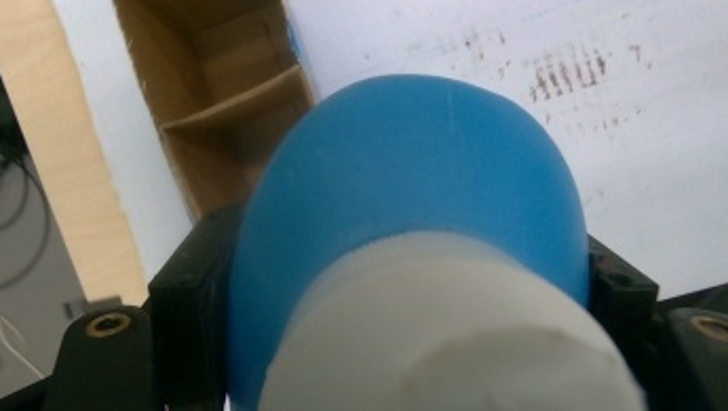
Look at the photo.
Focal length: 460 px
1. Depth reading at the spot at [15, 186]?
Roughly 0.978 metres.
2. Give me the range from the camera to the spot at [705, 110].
Roughly 0.448 metres.
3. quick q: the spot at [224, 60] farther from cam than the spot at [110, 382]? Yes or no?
Yes.
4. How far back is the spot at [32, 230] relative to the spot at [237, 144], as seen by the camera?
Roughly 0.567 metres.
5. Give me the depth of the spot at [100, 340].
Roughly 0.074 metres.
